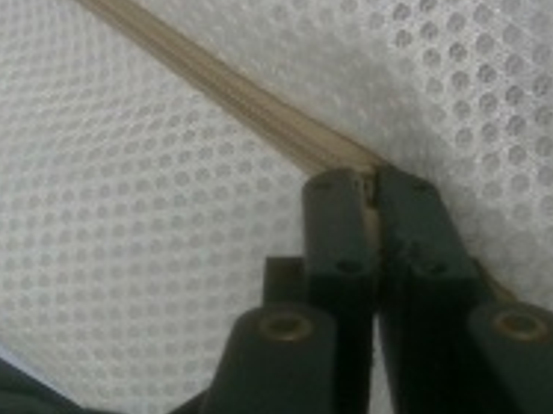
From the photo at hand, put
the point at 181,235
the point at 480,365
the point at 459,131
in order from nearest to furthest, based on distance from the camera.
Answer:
1. the point at 480,365
2. the point at 459,131
3. the point at 181,235

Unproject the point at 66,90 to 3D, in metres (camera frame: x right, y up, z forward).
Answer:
(-0.044, 0.025, 0.136)

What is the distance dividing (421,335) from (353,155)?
0.03m

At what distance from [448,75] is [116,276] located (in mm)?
65

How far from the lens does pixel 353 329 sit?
0.08m

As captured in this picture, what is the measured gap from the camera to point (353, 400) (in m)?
0.08

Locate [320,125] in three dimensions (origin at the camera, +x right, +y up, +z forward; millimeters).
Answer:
(7, 13, 101)

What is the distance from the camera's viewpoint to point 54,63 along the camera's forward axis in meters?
0.14

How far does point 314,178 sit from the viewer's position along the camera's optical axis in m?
0.10

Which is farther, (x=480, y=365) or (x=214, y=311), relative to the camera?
(x=214, y=311)

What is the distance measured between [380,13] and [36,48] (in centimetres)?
8.8

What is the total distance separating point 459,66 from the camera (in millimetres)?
84

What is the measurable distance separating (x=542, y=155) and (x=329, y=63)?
3.4cm

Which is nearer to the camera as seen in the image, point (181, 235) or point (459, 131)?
point (459, 131)

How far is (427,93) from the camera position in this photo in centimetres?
8.7

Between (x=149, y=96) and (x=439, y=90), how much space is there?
0.06m

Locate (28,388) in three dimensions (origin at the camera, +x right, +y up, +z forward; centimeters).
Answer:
(-10.3, -7.6, 27.5)

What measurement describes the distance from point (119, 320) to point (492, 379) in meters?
0.07

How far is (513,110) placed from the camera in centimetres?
8.3

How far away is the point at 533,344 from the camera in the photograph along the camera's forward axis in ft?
0.21

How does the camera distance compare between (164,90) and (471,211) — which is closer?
(471,211)

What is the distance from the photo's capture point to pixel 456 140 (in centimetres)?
8.8

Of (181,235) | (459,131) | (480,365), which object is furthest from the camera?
(181,235)
